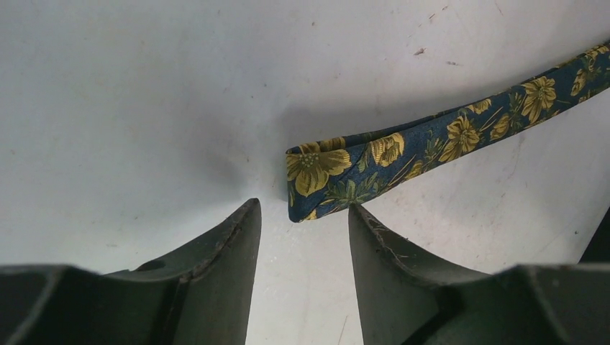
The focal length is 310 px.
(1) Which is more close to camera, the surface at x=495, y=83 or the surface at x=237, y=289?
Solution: I'd say the surface at x=237, y=289.
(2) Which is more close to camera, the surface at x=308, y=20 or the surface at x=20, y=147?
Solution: I'd say the surface at x=20, y=147.
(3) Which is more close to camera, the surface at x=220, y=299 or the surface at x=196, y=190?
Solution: I'd say the surface at x=220, y=299.
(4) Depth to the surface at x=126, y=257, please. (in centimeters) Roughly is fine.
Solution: That's 14 cm.
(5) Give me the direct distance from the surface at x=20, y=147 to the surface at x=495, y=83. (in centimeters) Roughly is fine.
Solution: My estimate is 27 cm.
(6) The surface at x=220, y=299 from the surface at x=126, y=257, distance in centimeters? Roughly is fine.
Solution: Roughly 8 cm.
